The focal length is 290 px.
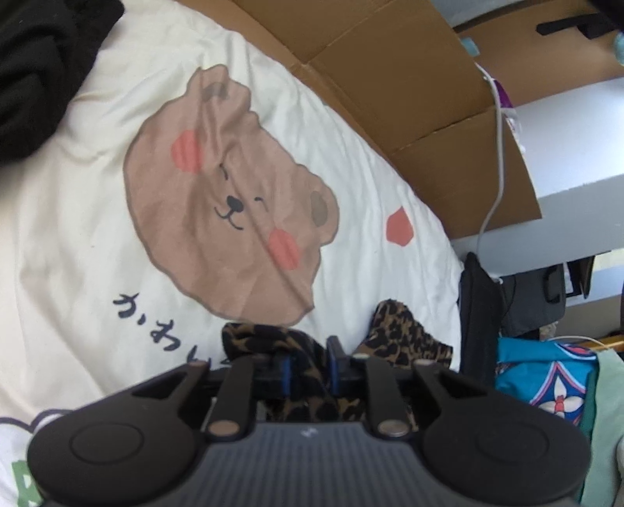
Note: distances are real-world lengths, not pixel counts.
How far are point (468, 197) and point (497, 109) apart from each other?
18.6cm

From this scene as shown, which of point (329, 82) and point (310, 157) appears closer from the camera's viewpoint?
point (310, 157)

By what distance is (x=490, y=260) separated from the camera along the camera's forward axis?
23.15 inches

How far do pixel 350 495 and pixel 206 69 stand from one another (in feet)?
0.984

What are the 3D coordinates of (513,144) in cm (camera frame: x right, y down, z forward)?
(32.0, -20.8, 33.6)

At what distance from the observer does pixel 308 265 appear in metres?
0.256

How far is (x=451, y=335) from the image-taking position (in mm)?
453

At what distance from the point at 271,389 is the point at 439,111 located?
17.54 inches

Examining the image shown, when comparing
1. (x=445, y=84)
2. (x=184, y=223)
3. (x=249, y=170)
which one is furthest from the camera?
(x=445, y=84)

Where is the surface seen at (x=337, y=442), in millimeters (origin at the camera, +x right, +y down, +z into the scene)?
(6, 36, 55)

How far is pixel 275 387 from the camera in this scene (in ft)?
0.304

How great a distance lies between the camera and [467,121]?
0.348 m

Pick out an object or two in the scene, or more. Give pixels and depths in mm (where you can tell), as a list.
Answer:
- white cable [499,156]
- leopard-print garment [398,335]: 270 mm
- cream bedcover [78,242]: 128 mm
- bright blue patterned bag [546,382]: 480 mm

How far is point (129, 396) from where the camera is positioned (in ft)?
0.210

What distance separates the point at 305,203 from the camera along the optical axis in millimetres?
270

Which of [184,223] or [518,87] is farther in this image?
[518,87]

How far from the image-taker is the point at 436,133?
15.25 inches

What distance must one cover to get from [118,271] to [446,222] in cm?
55.7
